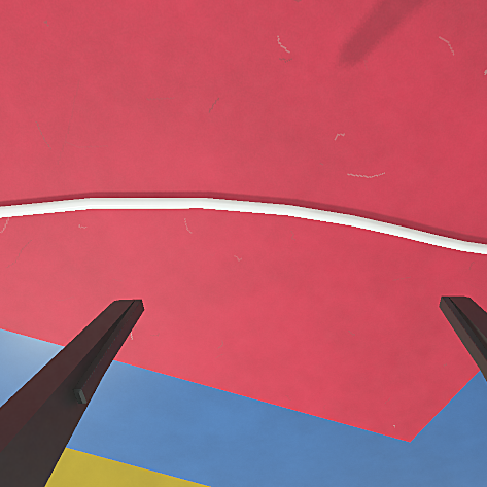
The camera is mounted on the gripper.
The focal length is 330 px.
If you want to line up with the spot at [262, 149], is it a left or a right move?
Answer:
Left
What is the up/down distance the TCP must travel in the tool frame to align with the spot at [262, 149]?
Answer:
Up: 30 mm
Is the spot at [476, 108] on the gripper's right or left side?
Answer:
Right
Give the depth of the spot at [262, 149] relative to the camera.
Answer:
168 mm
